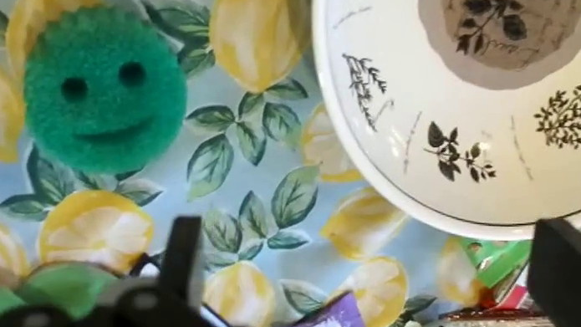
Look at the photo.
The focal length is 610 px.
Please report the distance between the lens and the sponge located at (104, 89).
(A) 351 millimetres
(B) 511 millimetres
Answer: (A) 351 millimetres
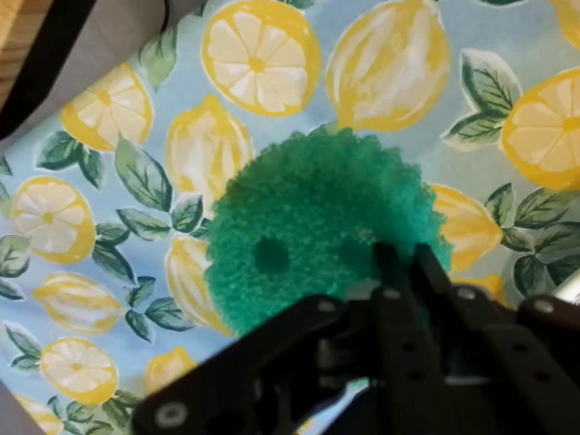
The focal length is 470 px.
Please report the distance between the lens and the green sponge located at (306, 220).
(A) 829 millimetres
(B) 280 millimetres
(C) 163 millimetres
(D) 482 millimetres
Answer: (C) 163 millimetres
